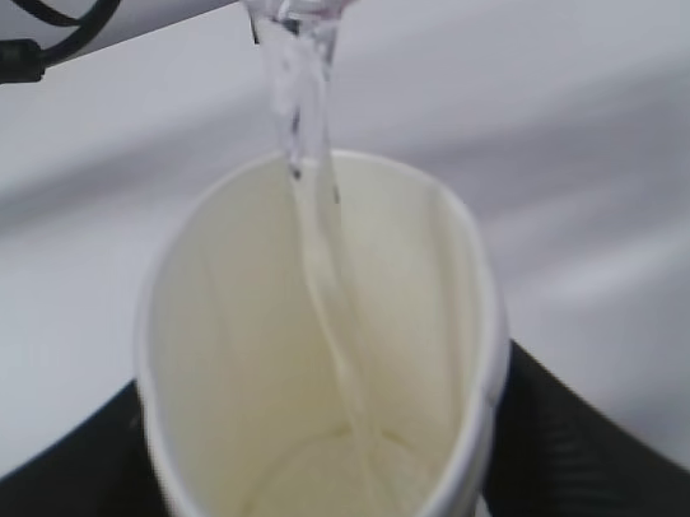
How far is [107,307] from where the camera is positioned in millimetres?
345

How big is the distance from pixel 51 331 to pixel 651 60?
38.9 cm

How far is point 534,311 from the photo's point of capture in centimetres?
27.1

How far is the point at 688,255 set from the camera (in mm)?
273

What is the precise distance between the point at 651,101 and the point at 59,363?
0.354m

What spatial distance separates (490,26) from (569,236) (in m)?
0.244

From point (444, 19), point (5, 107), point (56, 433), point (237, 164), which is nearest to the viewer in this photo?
point (56, 433)

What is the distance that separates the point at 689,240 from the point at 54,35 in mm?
628

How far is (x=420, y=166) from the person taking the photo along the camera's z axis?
369 mm

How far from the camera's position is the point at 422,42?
486mm

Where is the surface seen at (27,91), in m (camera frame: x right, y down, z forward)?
(-0.320, -0.169, 0.631)

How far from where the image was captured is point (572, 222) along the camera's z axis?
30.4 cm

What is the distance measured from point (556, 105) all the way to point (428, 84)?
3.77 inches

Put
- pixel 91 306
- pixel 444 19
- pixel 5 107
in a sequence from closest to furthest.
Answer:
1. pixel 91 306
2. pixel 444 19
3. pixel 5 107

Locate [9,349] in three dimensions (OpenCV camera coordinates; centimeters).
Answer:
(-18.1, 4.9, 34.1)

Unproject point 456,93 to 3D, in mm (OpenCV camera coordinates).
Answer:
(75, -111, 418)

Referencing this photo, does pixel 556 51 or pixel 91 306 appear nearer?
pixel 91 306

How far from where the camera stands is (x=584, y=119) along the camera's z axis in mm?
362

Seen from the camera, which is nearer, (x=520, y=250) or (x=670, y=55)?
(x=520, y=250)

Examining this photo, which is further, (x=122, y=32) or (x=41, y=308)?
(x=122, y=32)

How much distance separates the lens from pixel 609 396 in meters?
0.235

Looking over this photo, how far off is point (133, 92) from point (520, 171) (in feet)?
1.228

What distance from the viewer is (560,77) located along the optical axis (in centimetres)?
40.1
